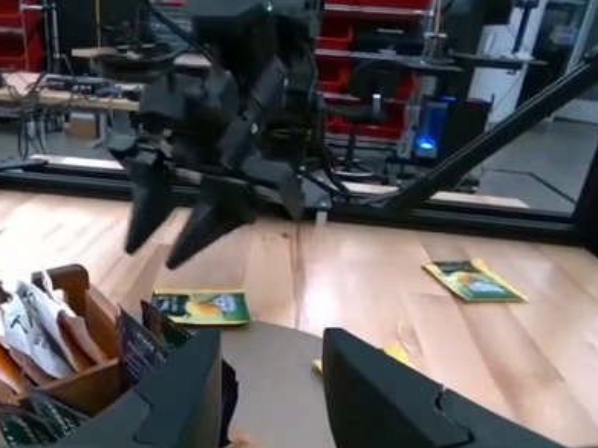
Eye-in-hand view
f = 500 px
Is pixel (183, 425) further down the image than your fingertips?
yes
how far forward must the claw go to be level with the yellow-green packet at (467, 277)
about 34.2 cm
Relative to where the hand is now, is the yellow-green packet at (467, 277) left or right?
right
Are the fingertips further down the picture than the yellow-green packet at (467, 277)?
yes
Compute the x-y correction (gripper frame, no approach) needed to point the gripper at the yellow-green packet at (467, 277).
21.5 cm right, 11.4 cm down
